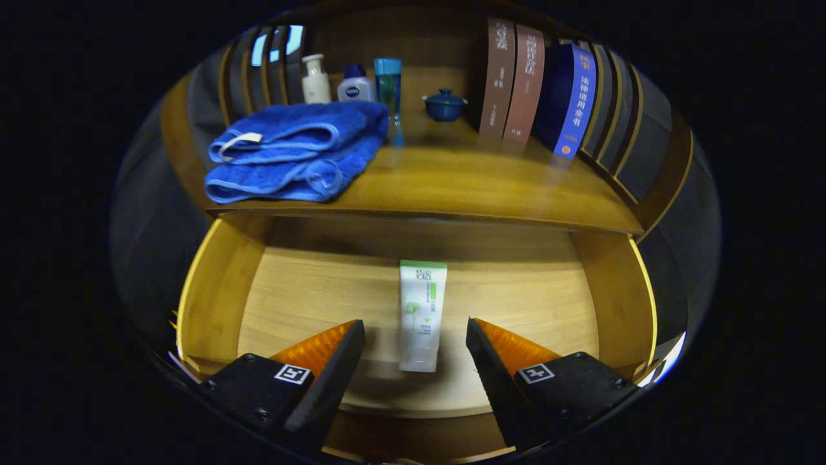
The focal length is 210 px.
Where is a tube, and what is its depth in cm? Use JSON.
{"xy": [421, 313], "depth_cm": 20.9}
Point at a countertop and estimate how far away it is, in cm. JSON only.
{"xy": [464, 187], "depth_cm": 16.8}
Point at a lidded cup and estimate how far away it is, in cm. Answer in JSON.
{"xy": [444, 104], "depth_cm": 25.4}
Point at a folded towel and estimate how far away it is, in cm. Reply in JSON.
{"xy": [297, 152], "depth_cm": 13.4}
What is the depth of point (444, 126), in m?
0.276
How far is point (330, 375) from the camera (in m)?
0.071
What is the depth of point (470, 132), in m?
0.265
